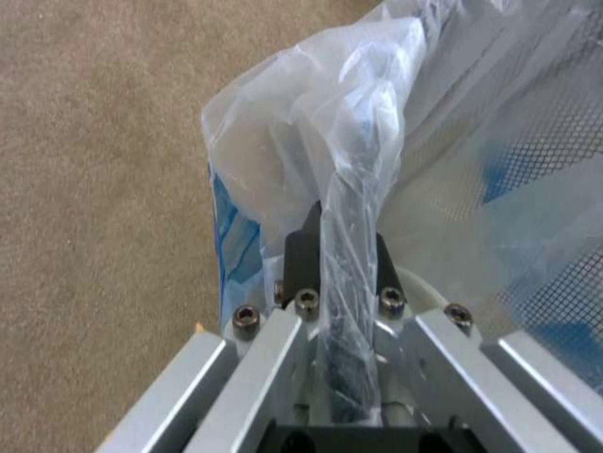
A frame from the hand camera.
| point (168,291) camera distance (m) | 0.36 |
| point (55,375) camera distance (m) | 0.29 |
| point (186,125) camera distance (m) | 0.43 |
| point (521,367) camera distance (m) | 0.07 |
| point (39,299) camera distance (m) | 0.30 |
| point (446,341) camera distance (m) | 0.08 |
